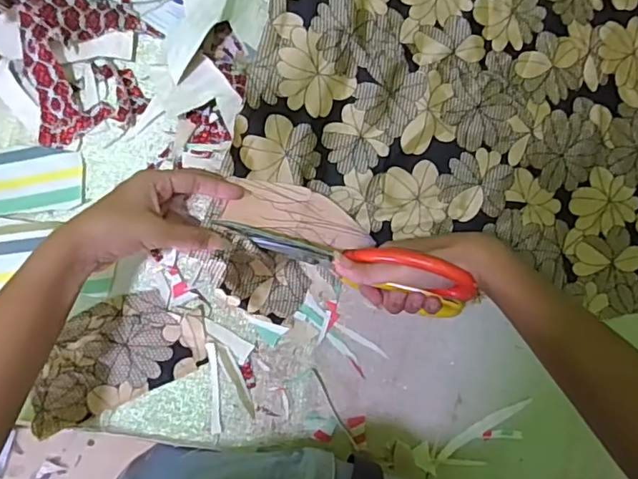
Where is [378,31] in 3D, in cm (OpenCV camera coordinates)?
(5.5, -19.1, 49.1)

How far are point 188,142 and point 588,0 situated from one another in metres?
0.402

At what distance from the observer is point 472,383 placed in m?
0.510

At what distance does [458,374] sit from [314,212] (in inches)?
7.93

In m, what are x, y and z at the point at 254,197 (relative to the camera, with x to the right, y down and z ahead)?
(-0.054, -0.036, 0.470)

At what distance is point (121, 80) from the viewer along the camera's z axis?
47.6 cm

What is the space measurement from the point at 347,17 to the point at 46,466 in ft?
3.688

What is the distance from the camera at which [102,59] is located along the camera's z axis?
47.3cm

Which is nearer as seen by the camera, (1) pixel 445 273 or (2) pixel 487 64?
(1) pixel 445 273

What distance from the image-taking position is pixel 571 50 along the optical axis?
50.9 centimetres

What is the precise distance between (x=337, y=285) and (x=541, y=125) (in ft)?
0.799

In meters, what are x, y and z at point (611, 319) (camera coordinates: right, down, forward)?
(0.281, 0.076, 0.515)

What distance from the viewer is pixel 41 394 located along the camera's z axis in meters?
0.466

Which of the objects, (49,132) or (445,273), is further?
(49,132)

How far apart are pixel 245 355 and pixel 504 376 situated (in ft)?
0.796

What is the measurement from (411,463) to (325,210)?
0.237 metres

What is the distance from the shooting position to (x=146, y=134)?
47.6cm

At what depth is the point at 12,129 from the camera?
473mm

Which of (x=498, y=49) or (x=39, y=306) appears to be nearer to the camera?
(x=39, y=306)

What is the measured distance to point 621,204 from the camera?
516mm

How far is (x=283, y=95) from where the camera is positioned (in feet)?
1.545
